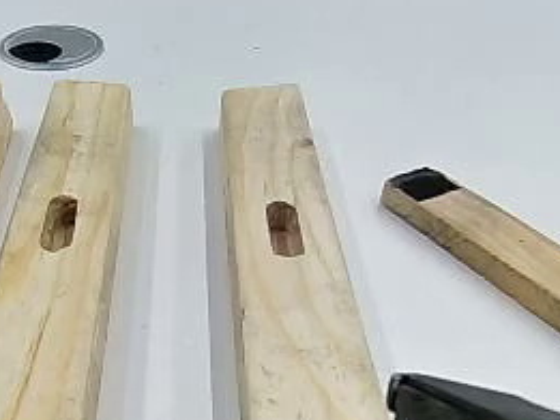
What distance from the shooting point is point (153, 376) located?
0.20 meters

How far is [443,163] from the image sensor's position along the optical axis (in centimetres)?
31.9

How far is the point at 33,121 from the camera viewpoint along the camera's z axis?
31.6 centimetres

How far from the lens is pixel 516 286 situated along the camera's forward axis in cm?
24.1

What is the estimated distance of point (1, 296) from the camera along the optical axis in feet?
0.62

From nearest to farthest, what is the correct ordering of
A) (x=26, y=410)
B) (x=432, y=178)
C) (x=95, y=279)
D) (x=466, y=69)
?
(x=26, y=410), (x=95, y=279), (x=432, y=178), (x=466, y=69)

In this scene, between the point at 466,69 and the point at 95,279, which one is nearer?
the point at 95,279

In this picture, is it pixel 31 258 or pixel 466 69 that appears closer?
pixel 31 258

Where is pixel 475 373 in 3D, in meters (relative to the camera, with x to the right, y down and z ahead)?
(0.062, 0.053, 0.215)

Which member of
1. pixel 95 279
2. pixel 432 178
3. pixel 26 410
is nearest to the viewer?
pixel 26 410

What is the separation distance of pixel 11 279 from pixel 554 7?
1.349ft

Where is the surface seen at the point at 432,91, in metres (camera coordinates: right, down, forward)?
(0.076, -0.058, 0.378)

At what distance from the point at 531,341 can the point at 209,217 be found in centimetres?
12.6

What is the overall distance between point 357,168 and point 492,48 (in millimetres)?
161

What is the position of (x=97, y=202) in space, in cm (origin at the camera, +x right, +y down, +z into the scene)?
(-6.6, -0.3, 23.5)

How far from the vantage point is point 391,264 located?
10.12 inches

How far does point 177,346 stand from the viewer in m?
0.21

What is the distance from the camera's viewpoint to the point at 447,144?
1.097 ft

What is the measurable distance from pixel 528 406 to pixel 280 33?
364 millimetres

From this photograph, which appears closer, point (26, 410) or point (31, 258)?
point (26, 410)

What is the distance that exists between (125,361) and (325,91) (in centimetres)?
21.0

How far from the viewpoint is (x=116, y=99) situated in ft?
0.98

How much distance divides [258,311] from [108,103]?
140 millimetres
